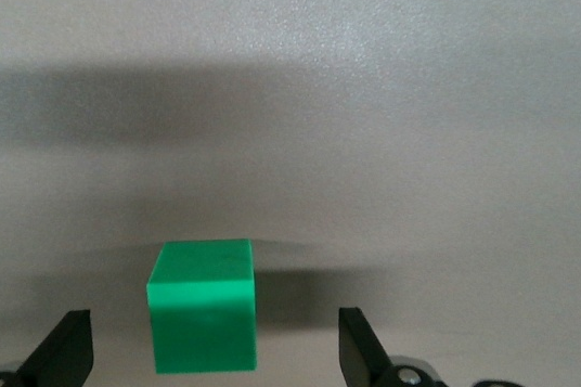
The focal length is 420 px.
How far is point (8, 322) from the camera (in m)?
0.17
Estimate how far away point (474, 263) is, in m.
0.17
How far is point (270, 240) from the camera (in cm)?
16.6
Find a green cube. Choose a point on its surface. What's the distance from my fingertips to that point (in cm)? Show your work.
Where the fingertips would meet: pixel (215, 316), depth ≈ 16.4 cm
Green cube: pixel (201, 286), depth ≈ 13.1 cm
Ahead = object depth - fingertip depth = 13.1 - 16.4 = -3.3 cm
Right of the fingertips ≈ -0.2 cm
Down from the fingertips ≈ -2.1 cm
Distance = √(ahead² + right² + down²) = √((-3.3)² + (-0.2)² + (-2.1)²) = 3.9 cm
